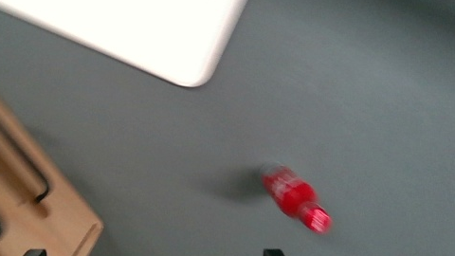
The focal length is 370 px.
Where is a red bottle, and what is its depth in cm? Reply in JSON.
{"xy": [295, 196], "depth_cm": 48.5}
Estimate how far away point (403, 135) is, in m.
0.588
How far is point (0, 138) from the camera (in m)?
0.495
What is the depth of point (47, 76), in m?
0.585
